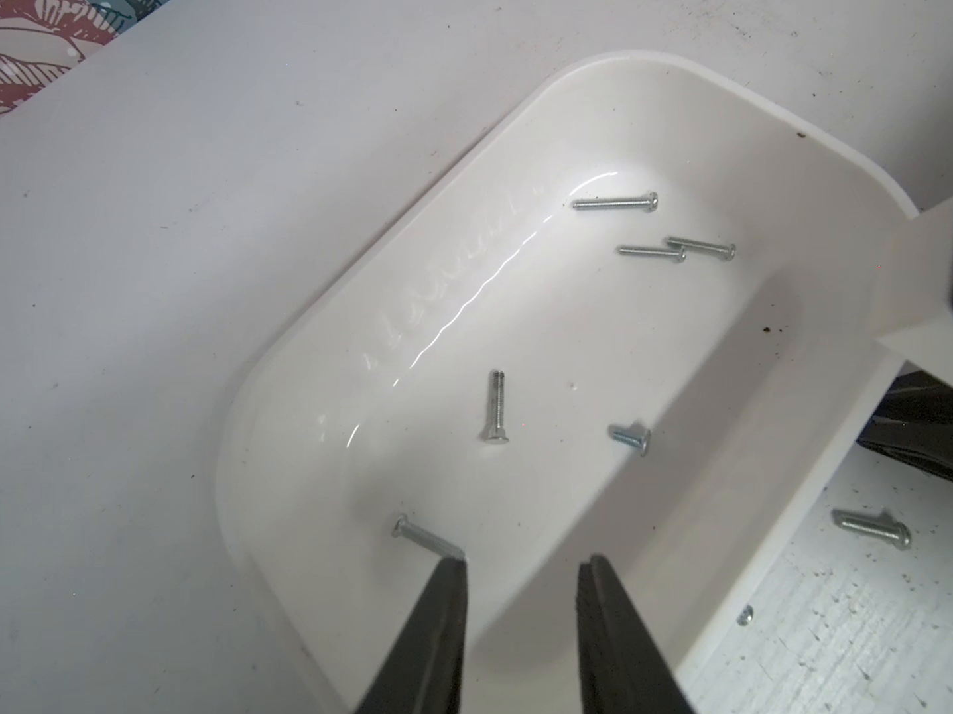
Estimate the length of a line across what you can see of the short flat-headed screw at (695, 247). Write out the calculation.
Actual size: about 3.4 cm
Edge pixels: (667, 244), (735, 252)
Size in the image = sqrt((735 - 667)^2 + (252 - 244)^2) = 68 px
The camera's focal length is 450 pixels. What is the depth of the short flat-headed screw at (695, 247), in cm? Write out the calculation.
Depth = focal length * actual size / size in the image = 450 * 3.4 / 68 = 22.5 cm
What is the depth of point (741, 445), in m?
0.20
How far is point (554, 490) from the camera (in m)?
0.20
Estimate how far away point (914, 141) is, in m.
0.24
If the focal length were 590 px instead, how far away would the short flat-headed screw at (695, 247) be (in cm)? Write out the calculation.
Depth = focal length * actual size / size in the image = 590 * 3.4 / 68 = 29.5 cm
